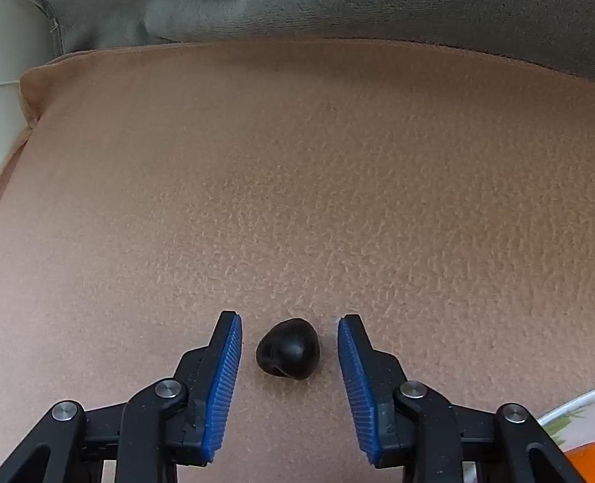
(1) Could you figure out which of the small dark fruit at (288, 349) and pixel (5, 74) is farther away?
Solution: Pixel (5, 74).
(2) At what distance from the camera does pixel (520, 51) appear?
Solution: 4.9 inches.
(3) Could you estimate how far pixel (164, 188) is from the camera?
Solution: 7.3 inches.
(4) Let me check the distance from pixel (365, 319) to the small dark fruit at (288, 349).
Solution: 1.3 inches.
